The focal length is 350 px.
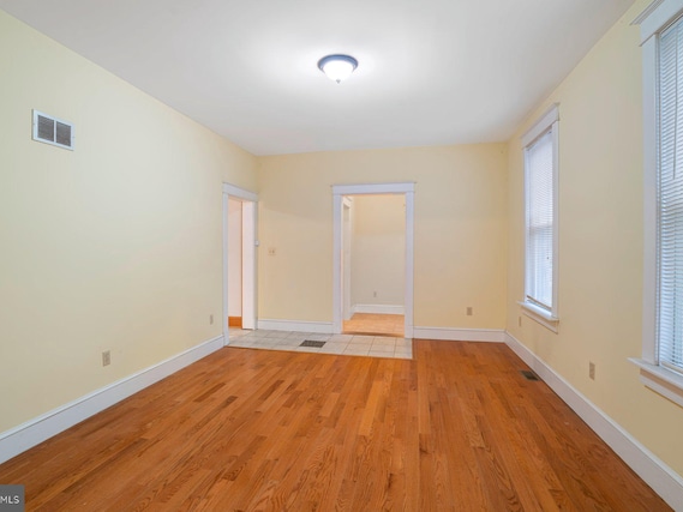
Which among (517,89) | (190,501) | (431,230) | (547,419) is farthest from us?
(431,230)

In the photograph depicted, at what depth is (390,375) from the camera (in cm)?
352

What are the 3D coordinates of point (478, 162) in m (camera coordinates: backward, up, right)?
(-4.82, 1.25, 1.81)

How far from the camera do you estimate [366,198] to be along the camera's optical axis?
7223 millimetres

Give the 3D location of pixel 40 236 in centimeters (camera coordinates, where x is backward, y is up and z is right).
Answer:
(-217, 12, -193)

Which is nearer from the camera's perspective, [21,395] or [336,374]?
[21,395]

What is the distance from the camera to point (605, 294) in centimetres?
238

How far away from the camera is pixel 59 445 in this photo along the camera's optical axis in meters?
2.14

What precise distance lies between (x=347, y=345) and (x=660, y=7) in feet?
12.9

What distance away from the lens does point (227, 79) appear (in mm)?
2872

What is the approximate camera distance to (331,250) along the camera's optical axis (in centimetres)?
515

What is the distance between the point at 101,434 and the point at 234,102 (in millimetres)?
2913

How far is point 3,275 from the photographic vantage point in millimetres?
1964

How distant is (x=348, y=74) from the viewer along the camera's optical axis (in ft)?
9.01

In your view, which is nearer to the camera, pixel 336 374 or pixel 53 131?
pixel 53 131

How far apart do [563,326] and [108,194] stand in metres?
3.82

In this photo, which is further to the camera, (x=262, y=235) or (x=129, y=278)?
(x=262, y=235)

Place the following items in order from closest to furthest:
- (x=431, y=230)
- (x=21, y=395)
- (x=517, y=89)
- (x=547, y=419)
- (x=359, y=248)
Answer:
1. (x=21, y=395)
2. (x=547, y=419)
3. (x=517, y=89)
4. (x=431, y=230)
5. (x=359, y=248)

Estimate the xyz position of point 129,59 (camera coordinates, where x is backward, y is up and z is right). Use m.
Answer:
(-2.53, 1.45, -1.56)

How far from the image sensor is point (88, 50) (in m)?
2.40

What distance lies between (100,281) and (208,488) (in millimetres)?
1748

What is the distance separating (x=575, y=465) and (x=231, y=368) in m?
2.93

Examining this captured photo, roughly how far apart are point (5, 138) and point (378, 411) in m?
3.01
